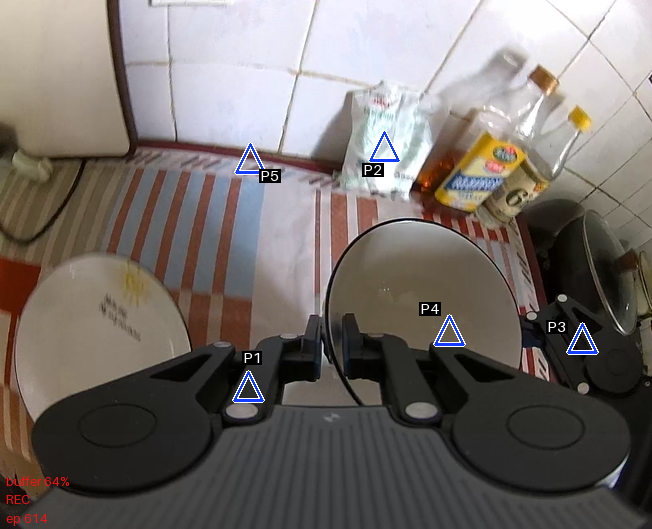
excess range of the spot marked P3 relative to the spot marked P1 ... 5.9cm
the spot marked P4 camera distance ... 17.3cm
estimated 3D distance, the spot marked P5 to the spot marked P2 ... 17.7cm
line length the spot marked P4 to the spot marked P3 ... 8.7cm
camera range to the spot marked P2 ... 34.7cm
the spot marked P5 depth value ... 38.9cm
